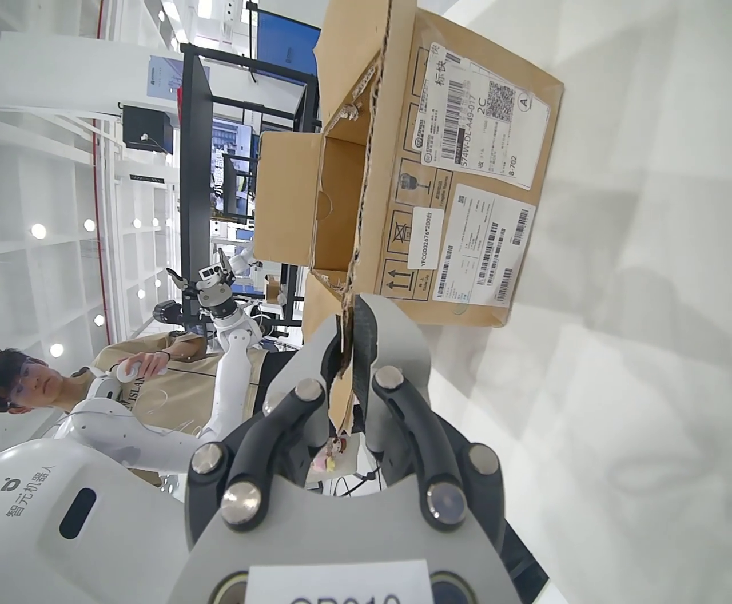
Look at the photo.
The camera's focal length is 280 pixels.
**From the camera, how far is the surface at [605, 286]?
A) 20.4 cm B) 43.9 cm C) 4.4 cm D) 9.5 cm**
A) 20.4 cm

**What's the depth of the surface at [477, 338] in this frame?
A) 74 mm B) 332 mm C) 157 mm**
B) 332 mm

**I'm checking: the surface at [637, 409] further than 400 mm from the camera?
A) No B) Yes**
A) No

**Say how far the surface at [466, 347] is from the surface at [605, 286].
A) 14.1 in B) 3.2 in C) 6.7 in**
C) 6.7 in

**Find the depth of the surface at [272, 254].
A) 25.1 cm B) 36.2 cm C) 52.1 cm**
C) 52.1 cm

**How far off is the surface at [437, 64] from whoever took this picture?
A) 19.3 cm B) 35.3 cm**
A) 19.3 cm

